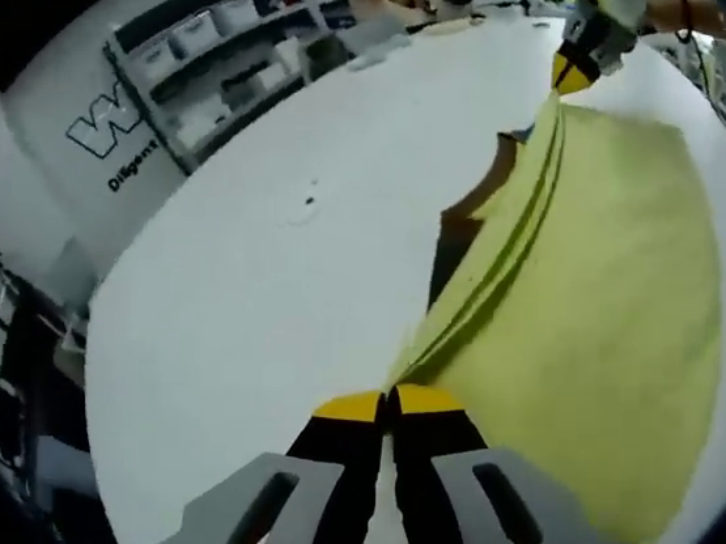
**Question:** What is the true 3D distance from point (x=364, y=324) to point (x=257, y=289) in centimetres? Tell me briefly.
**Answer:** Close to 11.0 cm.

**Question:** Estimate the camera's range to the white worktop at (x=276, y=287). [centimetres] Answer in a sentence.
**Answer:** That's 21.9 cm.

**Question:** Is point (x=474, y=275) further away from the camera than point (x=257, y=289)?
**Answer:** no

